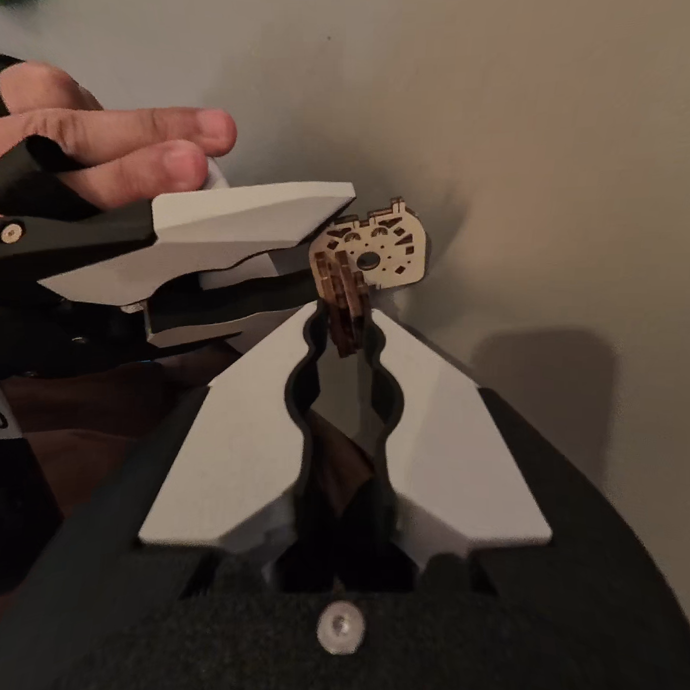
What's the range from the camera to the surface at <565, 271>? Answer: Approximately 13.6 cm
What's the range from the camera to the surface at <563, 373>? Answer: Approximately 14.2 cm
What's the range from the camera to the surface at <117, 386>? Answer: Approximately 29.4 cm
What's the range from the camera to the surface at <437, 137>? Answer: Approximately 15.7 cm
What's the range from the camera to the surface at <597, 400>? Answer: Approximately 13.7 cm
What's the range from the camera to the surface at <355, 499>? Answer: Approximately 22.0 cm
